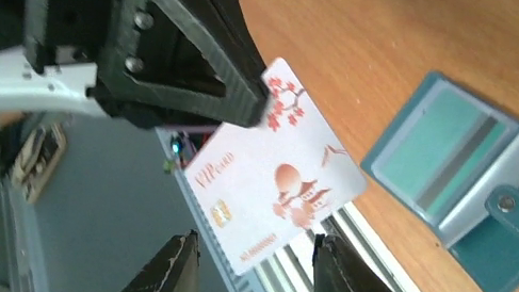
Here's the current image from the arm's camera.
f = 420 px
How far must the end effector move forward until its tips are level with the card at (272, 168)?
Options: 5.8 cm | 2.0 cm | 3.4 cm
5.8 cm
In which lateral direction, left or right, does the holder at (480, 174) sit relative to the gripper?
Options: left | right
right
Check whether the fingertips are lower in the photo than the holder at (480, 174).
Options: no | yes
yes
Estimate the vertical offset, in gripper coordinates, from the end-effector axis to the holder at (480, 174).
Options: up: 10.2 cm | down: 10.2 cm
down: 10.2 cm
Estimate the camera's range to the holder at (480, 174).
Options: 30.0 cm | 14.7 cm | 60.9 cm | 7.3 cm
30.0 cm
